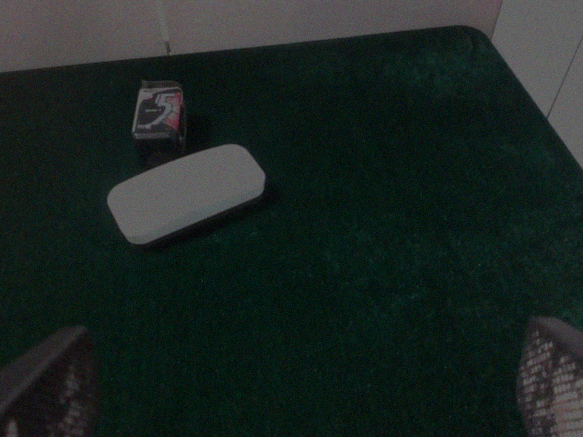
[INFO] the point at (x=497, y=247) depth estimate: 47 cm
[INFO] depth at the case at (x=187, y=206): 46 cm
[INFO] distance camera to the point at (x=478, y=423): 37 cm
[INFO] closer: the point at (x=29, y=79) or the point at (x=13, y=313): the point at (x=13, y=313)
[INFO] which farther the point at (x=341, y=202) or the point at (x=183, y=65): the point at (x=183, y=65)
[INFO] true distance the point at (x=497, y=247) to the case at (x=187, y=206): 26 cm
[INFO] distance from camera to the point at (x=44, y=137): 55 cm
